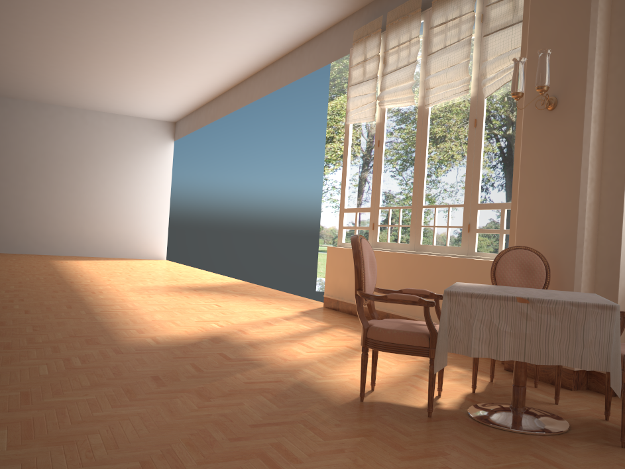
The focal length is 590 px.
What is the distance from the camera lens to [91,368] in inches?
142

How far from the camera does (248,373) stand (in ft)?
12.3

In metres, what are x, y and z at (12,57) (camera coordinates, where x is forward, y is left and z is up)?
(11.29, 5.76, 3.41)

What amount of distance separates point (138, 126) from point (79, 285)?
9.15 meters

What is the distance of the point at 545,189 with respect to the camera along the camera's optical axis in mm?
4163

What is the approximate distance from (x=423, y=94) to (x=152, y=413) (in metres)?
4.67

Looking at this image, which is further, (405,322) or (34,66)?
(34,66)

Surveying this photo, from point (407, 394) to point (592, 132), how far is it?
6.93ft

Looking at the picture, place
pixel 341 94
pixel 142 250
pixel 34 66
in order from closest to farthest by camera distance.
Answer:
pixel 34 66 < pixel 341 94 < pixel 142 250

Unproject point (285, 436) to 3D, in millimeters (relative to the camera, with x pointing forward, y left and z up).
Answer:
(2611, 118, -899)

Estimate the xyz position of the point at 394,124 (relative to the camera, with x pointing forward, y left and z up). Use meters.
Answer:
(6.82, -0.95, 1.28)

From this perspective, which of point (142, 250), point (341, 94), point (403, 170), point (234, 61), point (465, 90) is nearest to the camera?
point (465, 90)

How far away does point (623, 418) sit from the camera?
9.06 ft

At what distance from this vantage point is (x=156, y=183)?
16.8 meters

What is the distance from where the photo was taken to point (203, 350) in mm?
4408

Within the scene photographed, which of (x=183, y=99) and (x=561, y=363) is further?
(x=183, y=99)

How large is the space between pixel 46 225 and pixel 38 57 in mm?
5662

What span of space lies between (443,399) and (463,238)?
247cm

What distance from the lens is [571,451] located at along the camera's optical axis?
8.76 ft

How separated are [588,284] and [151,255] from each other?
1442 centimetres

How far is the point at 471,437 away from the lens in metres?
2.77

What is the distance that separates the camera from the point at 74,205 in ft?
52.1

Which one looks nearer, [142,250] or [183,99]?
[183,99]
